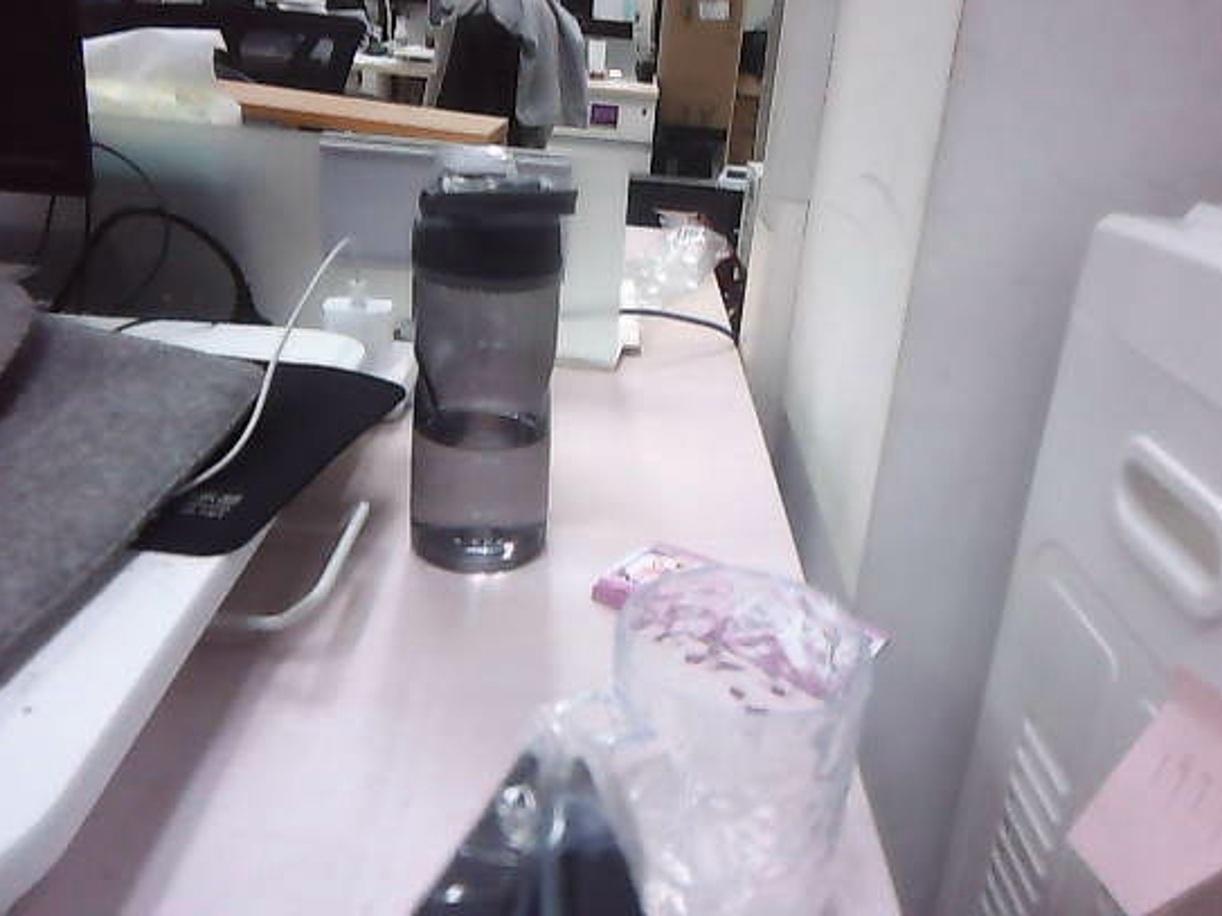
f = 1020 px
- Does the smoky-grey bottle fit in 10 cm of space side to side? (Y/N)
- Y
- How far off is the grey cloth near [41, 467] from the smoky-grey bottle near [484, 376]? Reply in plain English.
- Straight line: 18.5 cm.
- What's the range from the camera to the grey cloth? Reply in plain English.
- Looks like 41.1 cm.
